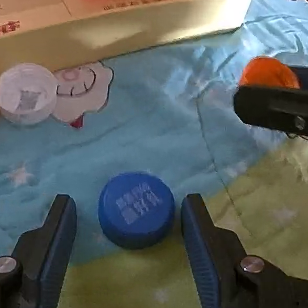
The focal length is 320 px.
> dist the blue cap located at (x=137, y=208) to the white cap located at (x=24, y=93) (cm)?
roughly 7.7 centimeters
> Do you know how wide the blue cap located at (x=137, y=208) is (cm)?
roughly 3.0 centimeters
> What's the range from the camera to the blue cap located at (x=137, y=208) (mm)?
roughly 117 millimeters
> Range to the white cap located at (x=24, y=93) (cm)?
roughly 14.9 centimeters
